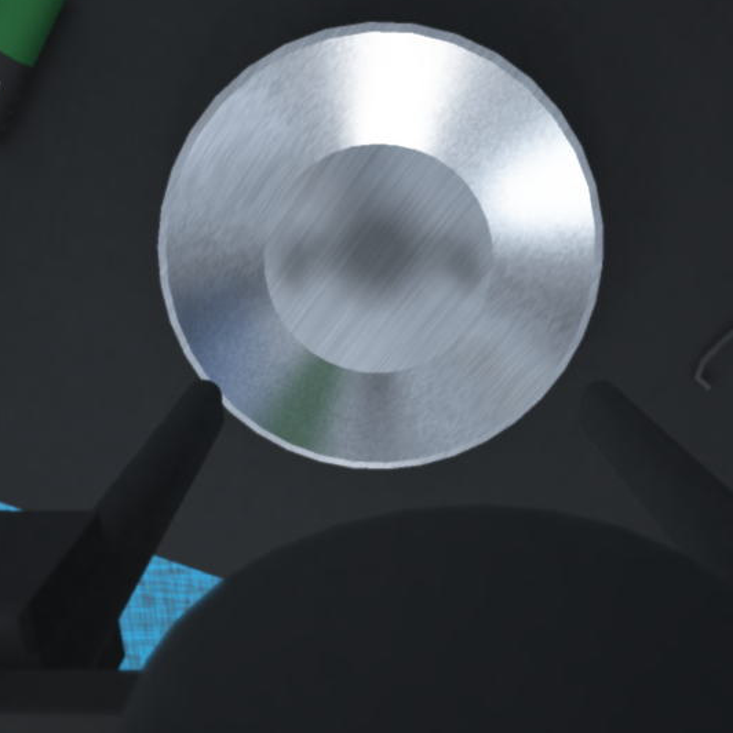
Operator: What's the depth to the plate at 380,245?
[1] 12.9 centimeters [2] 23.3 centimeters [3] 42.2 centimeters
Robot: 2
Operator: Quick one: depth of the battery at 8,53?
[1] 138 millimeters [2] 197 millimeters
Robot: 2
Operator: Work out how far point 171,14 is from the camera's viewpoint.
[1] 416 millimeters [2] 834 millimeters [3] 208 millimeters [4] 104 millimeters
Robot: 3
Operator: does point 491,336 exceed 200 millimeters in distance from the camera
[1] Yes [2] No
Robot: 1
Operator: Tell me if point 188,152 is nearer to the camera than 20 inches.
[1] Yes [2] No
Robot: 1
